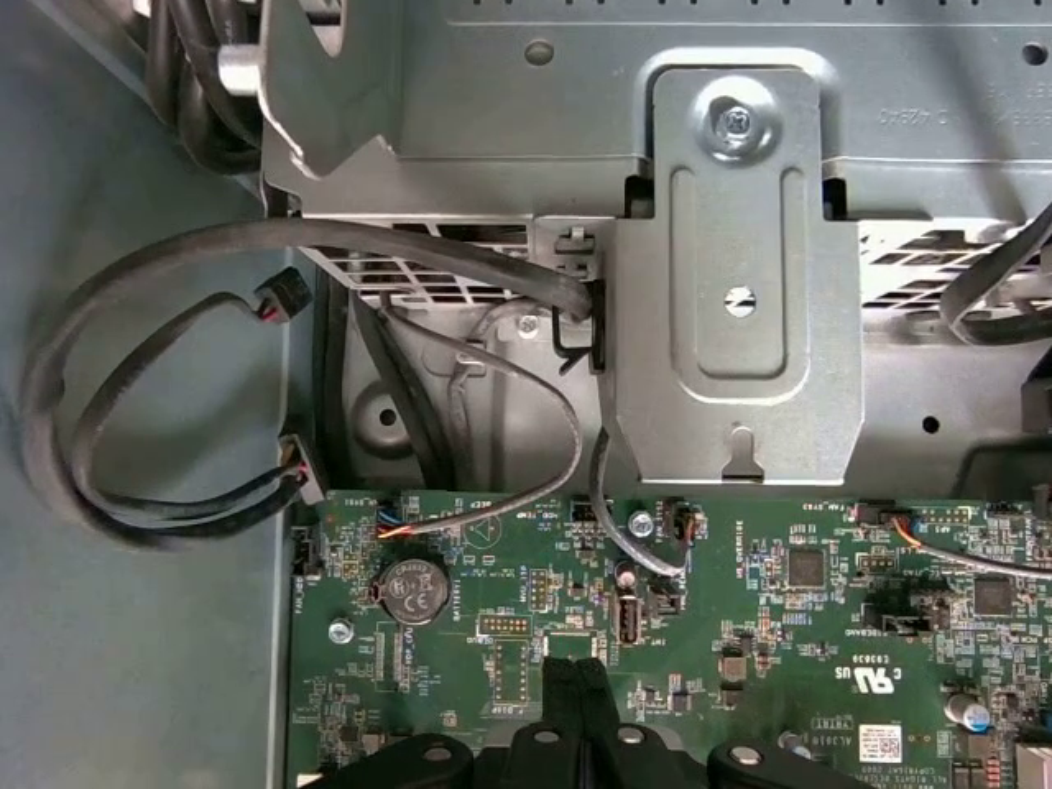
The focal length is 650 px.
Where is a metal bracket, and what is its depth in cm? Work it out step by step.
Pixel: (735, 321)
Edges: (734, 69), (734, 480)
Size in the image = 480 - 69 = 411 px
True size ~ 8.2 cm
Depth = focal length * true size / size in the image = 650 * 8.2 / 411 = 13.0 cm
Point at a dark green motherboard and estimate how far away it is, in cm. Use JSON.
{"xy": [809, 632], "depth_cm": 20.3}
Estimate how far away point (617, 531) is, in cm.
20.3
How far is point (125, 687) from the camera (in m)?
0.129
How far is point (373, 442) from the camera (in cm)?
22.5
